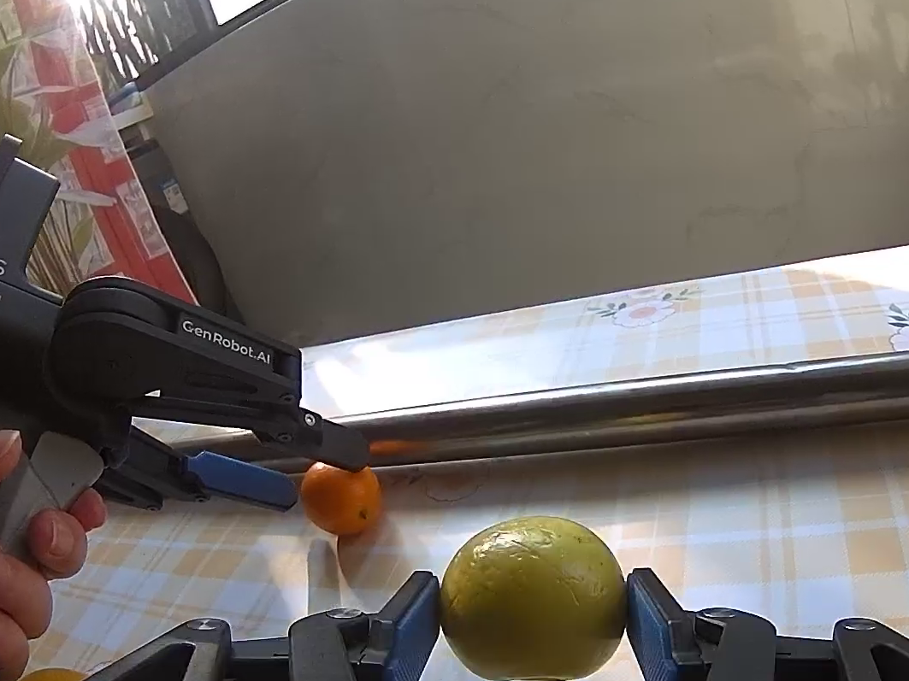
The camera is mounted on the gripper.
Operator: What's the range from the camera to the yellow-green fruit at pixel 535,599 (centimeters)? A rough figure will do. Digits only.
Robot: 12
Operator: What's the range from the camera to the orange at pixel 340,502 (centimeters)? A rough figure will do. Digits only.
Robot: 26
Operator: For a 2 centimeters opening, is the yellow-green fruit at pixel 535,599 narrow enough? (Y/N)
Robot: N
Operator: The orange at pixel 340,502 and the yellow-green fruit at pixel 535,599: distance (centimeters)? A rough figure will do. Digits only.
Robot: 17
